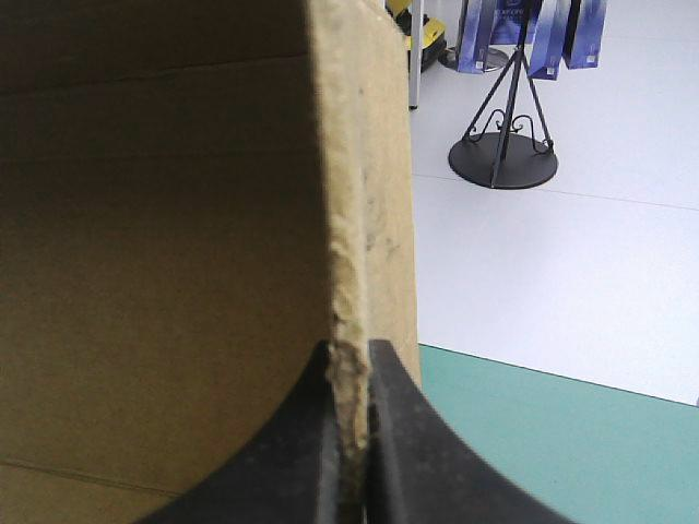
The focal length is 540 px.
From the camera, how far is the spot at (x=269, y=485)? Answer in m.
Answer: 0.07
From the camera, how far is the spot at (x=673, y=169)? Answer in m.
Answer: 2.50
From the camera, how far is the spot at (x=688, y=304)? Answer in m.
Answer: 1.88
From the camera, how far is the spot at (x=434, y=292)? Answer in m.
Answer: 1.99
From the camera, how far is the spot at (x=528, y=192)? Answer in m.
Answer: 2.43
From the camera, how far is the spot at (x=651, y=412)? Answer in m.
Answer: 0.62
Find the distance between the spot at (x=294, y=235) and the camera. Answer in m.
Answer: 0.21
